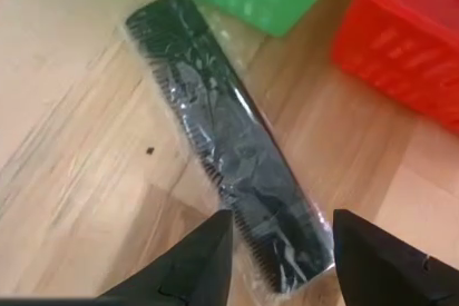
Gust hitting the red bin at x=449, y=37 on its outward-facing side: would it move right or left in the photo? Left
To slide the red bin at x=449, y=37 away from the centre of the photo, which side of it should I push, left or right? Left
